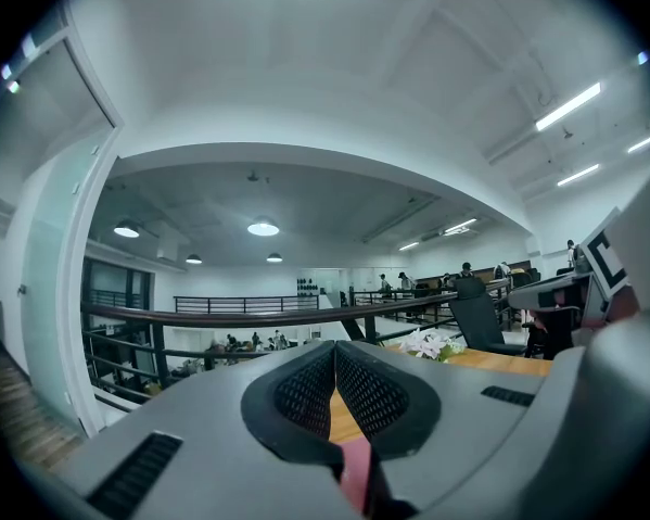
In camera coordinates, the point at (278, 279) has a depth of 598 cm.
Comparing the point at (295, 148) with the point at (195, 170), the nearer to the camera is the point at (295, 148).
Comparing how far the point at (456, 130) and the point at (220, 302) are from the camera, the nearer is the point at (456, 130).
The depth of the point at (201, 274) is 522 cm.
